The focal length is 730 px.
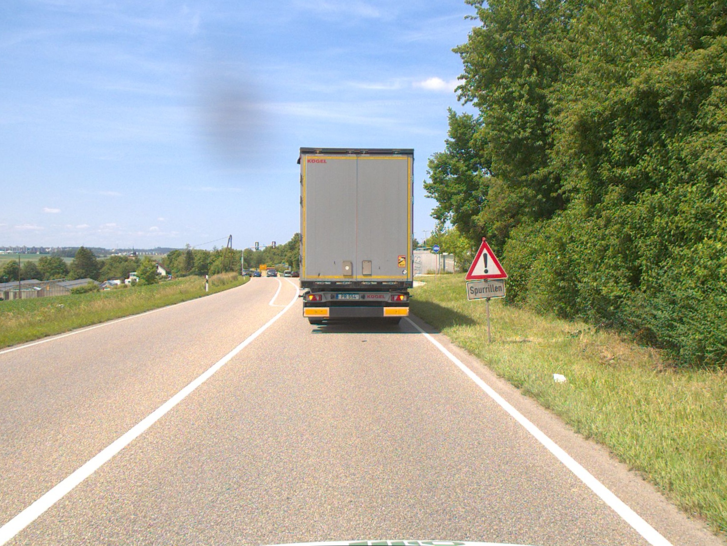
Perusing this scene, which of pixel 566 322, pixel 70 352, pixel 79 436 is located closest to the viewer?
pixel 79 436

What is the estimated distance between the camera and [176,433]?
658 cm

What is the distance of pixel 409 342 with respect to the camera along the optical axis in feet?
47.2

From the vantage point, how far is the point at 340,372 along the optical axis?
10370 millimetres

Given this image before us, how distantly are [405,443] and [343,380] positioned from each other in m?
3.47

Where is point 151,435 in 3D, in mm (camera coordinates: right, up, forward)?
(-1898, -1386, 6606)

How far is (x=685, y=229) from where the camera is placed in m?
12.0

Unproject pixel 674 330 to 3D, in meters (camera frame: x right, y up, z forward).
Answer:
(5.14, -0.90, 12.11)

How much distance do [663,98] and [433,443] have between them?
27.3ft

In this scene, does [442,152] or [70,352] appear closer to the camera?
[70,352]

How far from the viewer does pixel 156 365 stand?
37.2 ft

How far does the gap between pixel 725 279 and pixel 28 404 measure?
28.9 ft

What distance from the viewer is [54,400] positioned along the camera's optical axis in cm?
845

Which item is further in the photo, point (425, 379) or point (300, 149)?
point (300, 149)

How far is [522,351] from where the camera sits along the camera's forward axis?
1195 centimetres

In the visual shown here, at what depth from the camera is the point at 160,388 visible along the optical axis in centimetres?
911

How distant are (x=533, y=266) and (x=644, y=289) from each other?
348 inches

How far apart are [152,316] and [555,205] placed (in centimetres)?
1400

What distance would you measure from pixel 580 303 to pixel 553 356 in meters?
5.90

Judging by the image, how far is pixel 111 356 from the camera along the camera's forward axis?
509 inches

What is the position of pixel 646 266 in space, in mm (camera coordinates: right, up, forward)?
(5084, 107, 13167)

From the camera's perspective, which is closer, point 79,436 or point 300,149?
point 79,436

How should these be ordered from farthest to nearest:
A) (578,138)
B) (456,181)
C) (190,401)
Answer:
(456,181)
(578,138)
(190,401)
